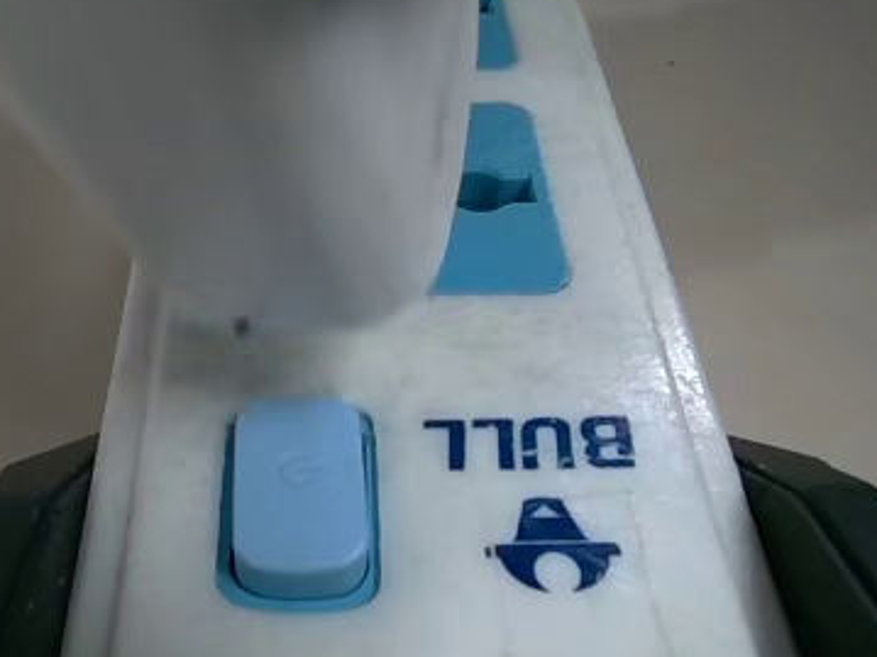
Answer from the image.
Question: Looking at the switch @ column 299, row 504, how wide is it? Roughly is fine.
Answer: Approx. 1 centimetre.

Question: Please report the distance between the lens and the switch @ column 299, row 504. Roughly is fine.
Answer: Approx. 8 centimetres.

